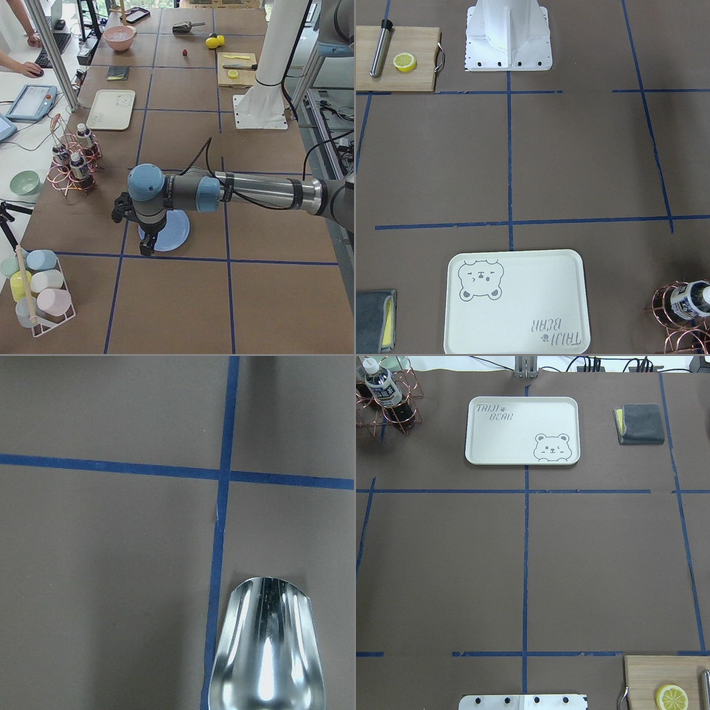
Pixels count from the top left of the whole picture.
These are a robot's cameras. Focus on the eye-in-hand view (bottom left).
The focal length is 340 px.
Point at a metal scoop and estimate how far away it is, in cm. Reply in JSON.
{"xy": [271, 651], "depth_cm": 30.9}
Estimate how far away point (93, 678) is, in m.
0.332
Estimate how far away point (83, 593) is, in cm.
33.3
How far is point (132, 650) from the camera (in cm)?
33.2
